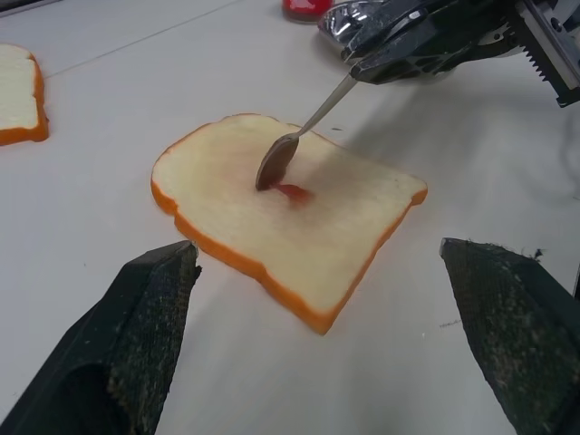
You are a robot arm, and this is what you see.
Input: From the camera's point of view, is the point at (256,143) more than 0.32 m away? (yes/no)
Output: No.
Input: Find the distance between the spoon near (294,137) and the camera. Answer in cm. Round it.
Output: 19 cm, roughly.
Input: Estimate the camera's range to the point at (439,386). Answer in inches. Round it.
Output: That's 6 in.
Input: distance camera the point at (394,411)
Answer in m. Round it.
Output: 0.13 m from the camera.
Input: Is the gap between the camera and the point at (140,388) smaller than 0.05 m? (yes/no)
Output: No.
